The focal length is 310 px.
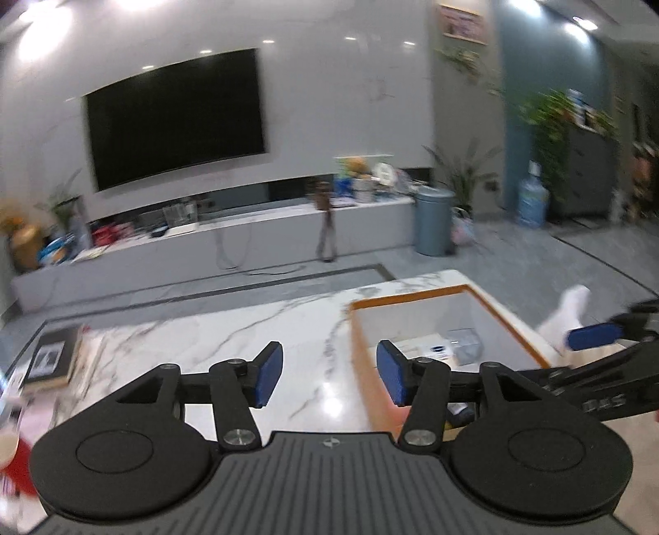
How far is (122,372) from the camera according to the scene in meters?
0.501

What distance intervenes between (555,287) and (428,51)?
1804 mm

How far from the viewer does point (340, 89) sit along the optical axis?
1.750m

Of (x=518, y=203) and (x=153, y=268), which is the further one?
(x=518, y=203)

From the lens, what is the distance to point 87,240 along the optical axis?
170.2 cm

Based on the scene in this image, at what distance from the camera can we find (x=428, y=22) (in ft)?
5.260

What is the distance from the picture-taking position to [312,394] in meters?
0.456

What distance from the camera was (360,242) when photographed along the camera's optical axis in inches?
77.15

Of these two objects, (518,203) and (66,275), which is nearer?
(66,275)

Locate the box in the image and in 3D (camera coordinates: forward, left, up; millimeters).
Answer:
(412, 296), at (487, -132, -37)

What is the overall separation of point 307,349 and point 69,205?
214.4cm

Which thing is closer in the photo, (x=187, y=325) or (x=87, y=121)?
(x=187, y=325)

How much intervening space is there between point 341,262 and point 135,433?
6.070 feet

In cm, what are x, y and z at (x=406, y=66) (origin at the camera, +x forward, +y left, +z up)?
(175.0, -53.2, 145.9)

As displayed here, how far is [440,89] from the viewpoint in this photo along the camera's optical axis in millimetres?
1863

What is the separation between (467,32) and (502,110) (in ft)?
2.380

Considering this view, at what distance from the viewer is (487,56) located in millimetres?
1777

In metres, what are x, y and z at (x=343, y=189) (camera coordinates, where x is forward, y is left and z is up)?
(2.025, -0.087, 0.572)

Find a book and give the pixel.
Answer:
(54, 358)
